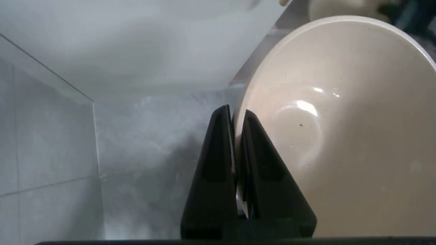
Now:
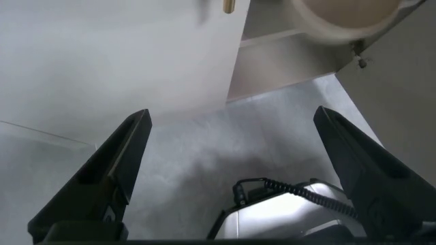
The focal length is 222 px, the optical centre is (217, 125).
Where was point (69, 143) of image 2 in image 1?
[76, 97]
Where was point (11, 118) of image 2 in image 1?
[50, 60]
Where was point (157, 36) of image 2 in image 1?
[213, 13]
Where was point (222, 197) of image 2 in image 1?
hidden
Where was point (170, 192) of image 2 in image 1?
[162, 159]
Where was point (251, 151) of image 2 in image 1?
hidden
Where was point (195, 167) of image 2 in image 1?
[189, 138]
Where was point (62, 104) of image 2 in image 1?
[101, 56]
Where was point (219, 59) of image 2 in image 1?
[245, 42]
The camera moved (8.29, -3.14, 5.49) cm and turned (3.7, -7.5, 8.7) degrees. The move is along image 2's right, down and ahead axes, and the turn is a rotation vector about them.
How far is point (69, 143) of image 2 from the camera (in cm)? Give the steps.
Match in image 1: (76, 97)
Lens distortion: small
With the camera's turn undone = (76, 97) rotated by (-3.7, 7.5, -8.7) degrees = (113, 131)
Parallax in x = 113 - 69 = 44 px
Pixels from centre = 113 - 217 = -104 px
Depth = (focal length * move right - pixels from centre * move ahead) / parallax = (222 * 8.29 - (-104) * 5.49) / 44 = (1840.38 - (-570.96)) / 44 = 2411.34 / 44 = 54.8 cm
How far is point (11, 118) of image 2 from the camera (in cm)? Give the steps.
Match in image 1: (50, 60)
Lens distortion: small
With the camera's turn undone = (50, 60) rotated by (-3.7, 7.5, -8.7) degrees = (87, 101)
Parallax in x = 87 - 11 = 76 px
Pixels from centre = 87 - 217 = -130 px
Depth = (focal length * move right - pixels from centre * move ahead) / parallax = (222 * 8.29 - (-130) * 5.49) / 76 = (1840.38 - (-713.7)) / 76 = 2554.08 / 76 = 33.6 cm
